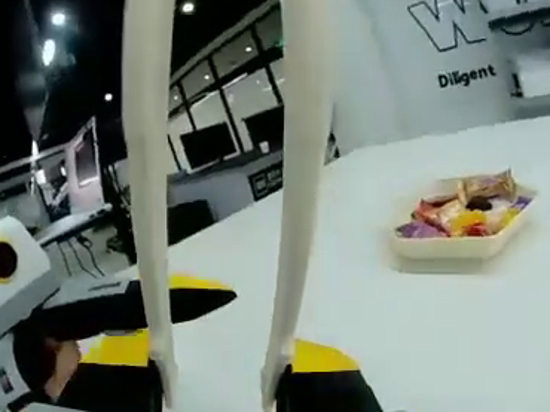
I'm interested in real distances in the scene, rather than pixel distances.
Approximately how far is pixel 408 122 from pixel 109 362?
2845 mm

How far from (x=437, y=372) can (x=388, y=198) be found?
1.361 feet

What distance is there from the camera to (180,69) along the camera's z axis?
185.46 inches

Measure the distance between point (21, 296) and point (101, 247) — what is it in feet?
15.88

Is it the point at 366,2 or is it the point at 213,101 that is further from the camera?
the point at 213,101

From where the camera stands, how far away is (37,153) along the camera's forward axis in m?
4.15

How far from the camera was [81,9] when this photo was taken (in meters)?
2.27

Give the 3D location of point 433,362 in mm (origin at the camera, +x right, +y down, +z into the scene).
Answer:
(120, 111, 187)

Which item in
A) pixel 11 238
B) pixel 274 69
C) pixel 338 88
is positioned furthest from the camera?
pixel 274 69

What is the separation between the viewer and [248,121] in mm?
4004

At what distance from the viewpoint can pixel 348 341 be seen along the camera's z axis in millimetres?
245

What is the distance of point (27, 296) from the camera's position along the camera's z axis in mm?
144

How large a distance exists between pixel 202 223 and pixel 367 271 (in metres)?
2.48

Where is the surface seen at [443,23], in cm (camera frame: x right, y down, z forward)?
(147.7, -144.4, 199.7)

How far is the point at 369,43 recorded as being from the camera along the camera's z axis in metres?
2.28

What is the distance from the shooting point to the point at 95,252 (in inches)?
162.32

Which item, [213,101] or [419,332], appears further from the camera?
[213,101]

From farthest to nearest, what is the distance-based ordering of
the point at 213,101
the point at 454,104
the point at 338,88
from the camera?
the point at 213,101
the point at 338,88
the point at 454,104

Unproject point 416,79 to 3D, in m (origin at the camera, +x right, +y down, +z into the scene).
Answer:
(1.273, -1.052, 2.368)

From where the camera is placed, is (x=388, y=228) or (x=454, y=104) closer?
(x=388, y=228)

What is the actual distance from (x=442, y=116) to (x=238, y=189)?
1.85 metres

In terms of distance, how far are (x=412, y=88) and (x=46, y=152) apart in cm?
537.3

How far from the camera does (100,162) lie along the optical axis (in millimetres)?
709
